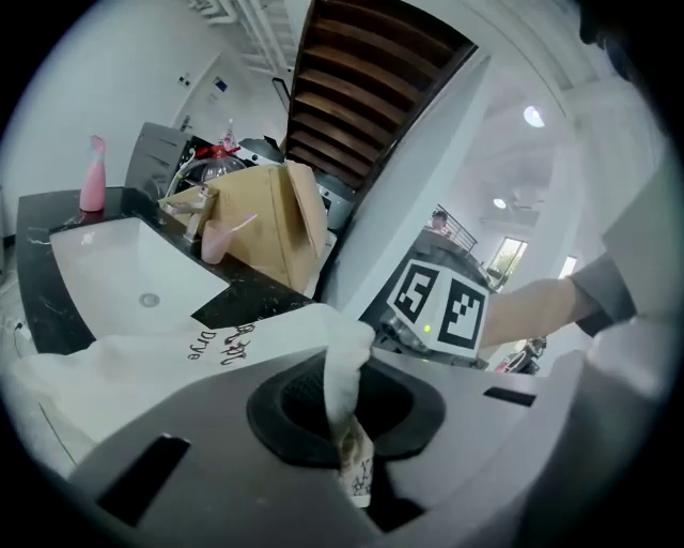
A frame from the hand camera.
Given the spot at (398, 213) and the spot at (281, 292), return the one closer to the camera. the spot at (281, 292)
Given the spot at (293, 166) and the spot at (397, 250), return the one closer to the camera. the spot at (293, 166)
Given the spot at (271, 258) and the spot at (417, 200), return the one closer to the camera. the spot at (271, 258)
